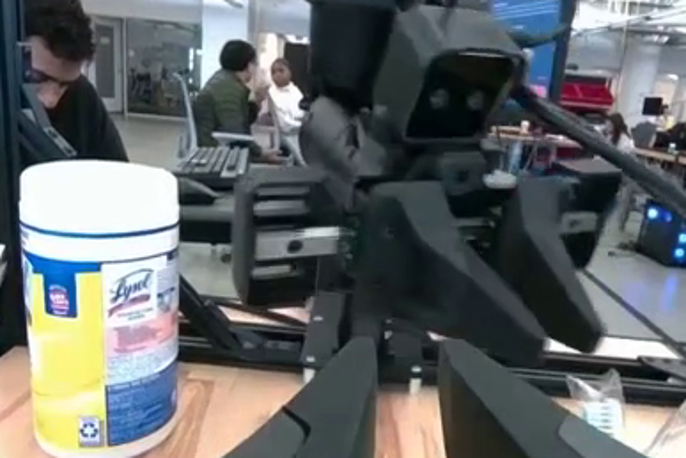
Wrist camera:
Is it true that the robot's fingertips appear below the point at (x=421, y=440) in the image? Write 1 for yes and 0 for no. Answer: 0
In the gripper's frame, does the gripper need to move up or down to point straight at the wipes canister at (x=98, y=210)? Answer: down
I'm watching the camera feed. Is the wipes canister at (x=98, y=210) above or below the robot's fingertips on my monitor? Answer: above
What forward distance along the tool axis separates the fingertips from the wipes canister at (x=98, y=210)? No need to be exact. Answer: 27 cm
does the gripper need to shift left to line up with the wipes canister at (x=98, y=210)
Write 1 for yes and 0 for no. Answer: 1
